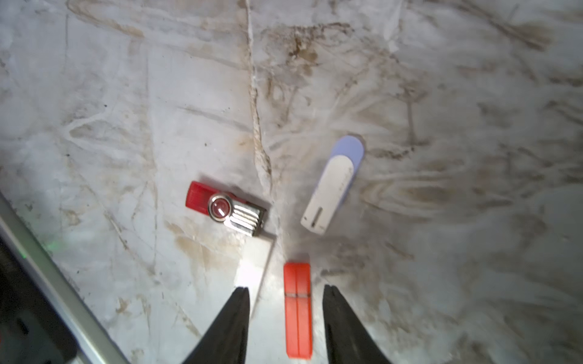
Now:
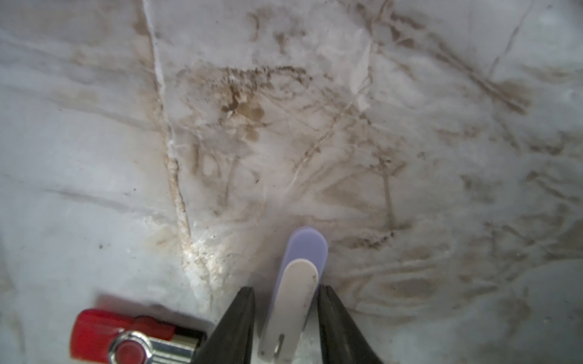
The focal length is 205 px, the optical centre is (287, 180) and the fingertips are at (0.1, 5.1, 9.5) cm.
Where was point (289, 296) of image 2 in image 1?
[330, 181]
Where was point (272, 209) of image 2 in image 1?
[318, 125]
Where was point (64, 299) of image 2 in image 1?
[182, 177]
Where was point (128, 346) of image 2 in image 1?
[220, 202]
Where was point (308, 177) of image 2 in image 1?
[346, 102]
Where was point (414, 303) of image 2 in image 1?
[430, 207]
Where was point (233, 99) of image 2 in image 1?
[297, 47]
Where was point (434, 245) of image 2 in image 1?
[450, 160]
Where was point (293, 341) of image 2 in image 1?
[328, 214]
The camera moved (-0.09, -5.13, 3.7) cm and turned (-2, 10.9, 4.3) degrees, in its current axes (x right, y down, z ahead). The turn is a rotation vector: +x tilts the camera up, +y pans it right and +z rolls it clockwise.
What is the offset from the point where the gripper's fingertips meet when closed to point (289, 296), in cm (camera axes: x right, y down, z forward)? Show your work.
In image 1: (330, 181)
Lens distortion: small
Without the rotation = (330, 181) rotated by (2, -10.9, -4.3) degrees = (290, 172)
Shift in y = 172 − 296 = -124 px
Pixels from centre = 172 − 180 = -8 px
Depth = (focal length × move down − pixels from centre × move ahead) / shift = (205 × (-5.13) − (-8) × 3.7) / (-124) = (-1051.65 − (-29.6)) / (-124) = -1022.05 / (-124) = 8.2 cm
Right of the camera ≈ 0.1 cm
Down from the camera ≈ 4.3 cm
Offset = (right, down, depth) − fingertips = (0.1, 4.3, 8.2) − (0.1, 5.1, 9.5) = (0.0, -0.8, -1.3) cm
Is that point where the fingertips would close? maybe
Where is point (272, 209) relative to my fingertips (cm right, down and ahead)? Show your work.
In image 1: (318, 125)
Lens distortion: small, but non-square pixels can throw off triangulation
Depth ≈ 9.5 cm
Right of the camera = (x − centre x) × depth / focal length = (272 − 287) × 9.5 / 205 = -0.7 cm
Down from the camera = (y − centre y) × depth / focal length = (209 − 180) × 9.5 / 205 = 1.3 cm
Offset = (right, down, depth) − fingertips = (-0.7, 1.3, 9.5) − (0.1, 5.1, 9.5) = (-0.8, -3.8, 0.0) cm
Is that point where the fingertips would close? no
